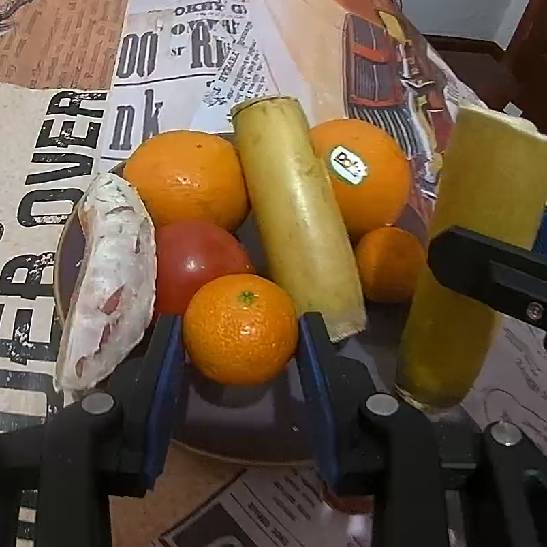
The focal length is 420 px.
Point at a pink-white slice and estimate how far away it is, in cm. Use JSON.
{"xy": [111, 270], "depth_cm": 12.3}
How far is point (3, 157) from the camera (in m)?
0.230
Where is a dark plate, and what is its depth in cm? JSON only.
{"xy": [242, 433], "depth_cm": 13.8}
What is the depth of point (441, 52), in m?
1.676
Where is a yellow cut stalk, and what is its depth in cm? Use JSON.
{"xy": [297, 215], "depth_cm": 16.2}
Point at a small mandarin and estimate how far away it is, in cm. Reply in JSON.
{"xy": [240, 327], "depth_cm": 10.7}
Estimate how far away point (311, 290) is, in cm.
15.6
